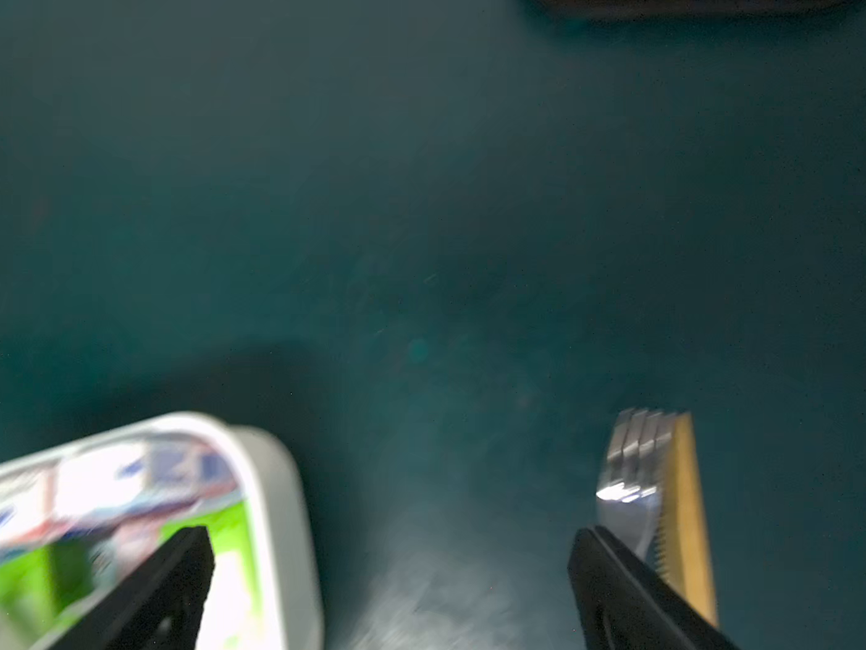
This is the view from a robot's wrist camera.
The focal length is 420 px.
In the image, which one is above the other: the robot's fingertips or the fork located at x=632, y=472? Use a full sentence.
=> The fork located at x=632, y=472 appears above the robot's fingertips in the image.
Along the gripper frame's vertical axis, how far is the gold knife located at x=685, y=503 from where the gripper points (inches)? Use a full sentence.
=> In the gripper frame, the vertical correction needed to align with the gold knife located at x=685, y=503 is 3.2 in down.
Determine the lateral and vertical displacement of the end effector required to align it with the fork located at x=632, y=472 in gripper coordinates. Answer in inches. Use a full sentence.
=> To line the gripper up with the fork located at x=632, y=472 in its own frame, it should move 5.1 in right and 2.9 in down.
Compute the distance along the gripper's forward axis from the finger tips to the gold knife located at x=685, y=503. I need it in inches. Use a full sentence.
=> The along-axis distance from the fingertips to the gold knife located at x=685, y=503 works out to 3.5 in.
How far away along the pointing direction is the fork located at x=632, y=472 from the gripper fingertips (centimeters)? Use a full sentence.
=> In the gripper's forward direction, the gap from the tips to the fork located at x=632, y=472 measures 10.1 cm.
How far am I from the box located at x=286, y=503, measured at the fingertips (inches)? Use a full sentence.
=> The box located at x=286, y=503 lies roughly 5.7 in from the fingertips.
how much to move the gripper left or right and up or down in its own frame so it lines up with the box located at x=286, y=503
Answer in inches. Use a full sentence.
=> The alignment correction needed for the box located at x=286, y=503 in the tool frame is 2.0 in left and 3.6 in down.
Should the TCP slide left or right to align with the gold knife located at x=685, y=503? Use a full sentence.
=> For alignment with the gold knife located at x=685, y=503, the direction of travel is right.
